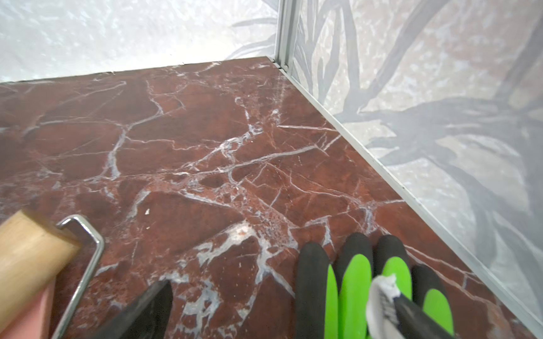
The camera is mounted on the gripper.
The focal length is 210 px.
1. The spot at <416, 332> closer than 10 cm to the lens? (Y/N)
Y
2. the depth at the spot at <512, 211> (centimeters)?
21.1
3. Estimate, in the real 3D scene, the distance from the spot at <228, 165> to the spot at <389, 47>. In centimeters, please.
25.7
4. The spot at <228, 165> vs the spot at <133, 262>: how much deeper into the scene is the first (centimeters)?
7.5
5. From the camera, how far is the spot at <389, 47> (centimeters)?
28.3
